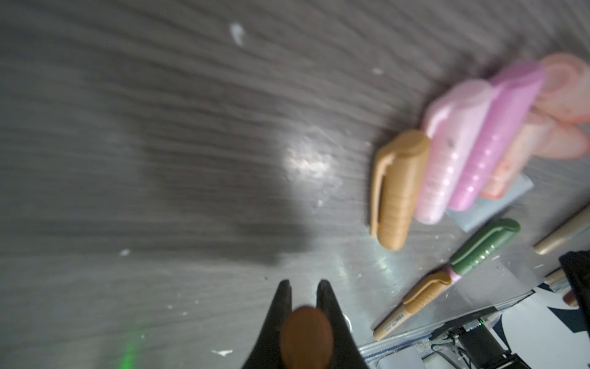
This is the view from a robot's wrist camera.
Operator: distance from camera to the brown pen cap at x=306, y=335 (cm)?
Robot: Approx. 5.7 cm
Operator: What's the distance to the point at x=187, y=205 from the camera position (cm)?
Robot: Approx. 6.5 cm
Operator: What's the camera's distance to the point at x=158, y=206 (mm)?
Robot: Approx. 62 mm
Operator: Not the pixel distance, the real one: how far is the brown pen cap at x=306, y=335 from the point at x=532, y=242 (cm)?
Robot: Approx. 32.4 cm
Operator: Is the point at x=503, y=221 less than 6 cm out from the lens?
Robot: No
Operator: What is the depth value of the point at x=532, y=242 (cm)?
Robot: Approx. 23.9 cm
